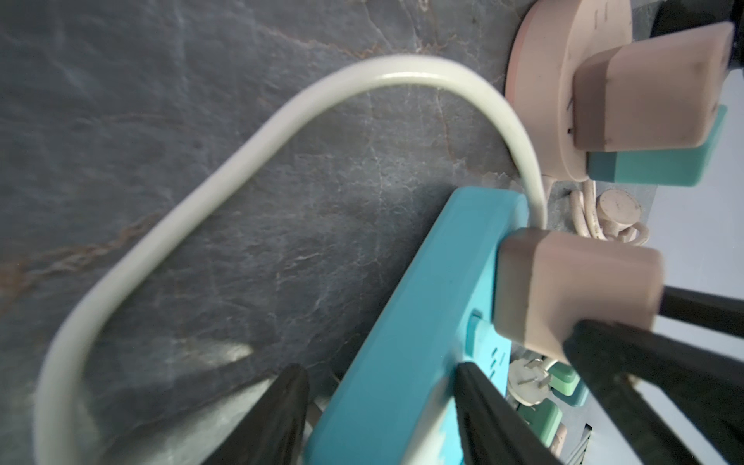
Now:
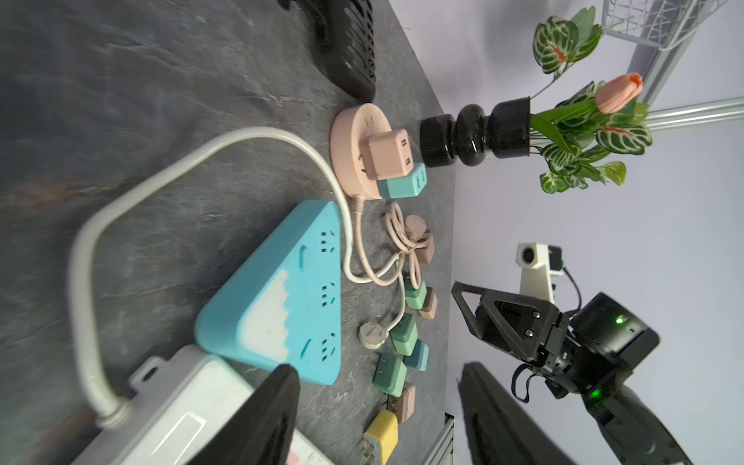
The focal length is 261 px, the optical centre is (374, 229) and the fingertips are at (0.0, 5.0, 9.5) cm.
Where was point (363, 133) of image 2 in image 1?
[586, 47]
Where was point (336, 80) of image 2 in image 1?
out of view
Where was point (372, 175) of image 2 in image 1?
[593, 141]
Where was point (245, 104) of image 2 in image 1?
[356, 16]
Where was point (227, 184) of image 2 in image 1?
[325, 195]
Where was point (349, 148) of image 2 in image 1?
[554, 85]
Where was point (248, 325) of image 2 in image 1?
out of view
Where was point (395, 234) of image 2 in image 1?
[587, 230]
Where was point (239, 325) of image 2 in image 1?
out of view
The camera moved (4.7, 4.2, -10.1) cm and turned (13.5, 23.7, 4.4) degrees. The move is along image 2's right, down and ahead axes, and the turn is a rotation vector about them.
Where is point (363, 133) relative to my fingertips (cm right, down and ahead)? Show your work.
Match in image 1: (586, 47)
Lens distortion: small
Without the rotation = (586, 47) rotated by (-13.5, -23.7, -4.4) degrees = (425, 142)
Disparity in x = 425 - 363 = 62 px
Pixels from centre = 425 - 374 = 51 px
Depth = (focal length * move right - pixels from centre * move ahead) / disparity = (261 * 4.7 - 51 * (-10.1)) / 62 = (1226.7 - (-515.1)) / 62 = 1741.8 / 62 = 28.1 cm
Right of the camera: about -1.2 cm
Down from the camera: about -9.7 cm
Offset = (right, down, depth) - fingertips = (-1.2, -9.7, 28.1) - (0.0, 5.0, 9.5) = (-1.2, -14.7, 18.6) cm
Between the fingers? no
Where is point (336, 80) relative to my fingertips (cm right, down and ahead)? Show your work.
Match in image 1: out of view, so can't triangulate
Estimated depth: about 25.7 cm
Right of the camera: about -3.8 cm
Down from the camera: about -13.8 cm
Offset = (right, down, depth) - fingertips = (-3.8, -13.8, 25.7) - (0.0, 5.0, 9.5) = (-3.8, -18.8, 16.2) cm
Between the fingers? no
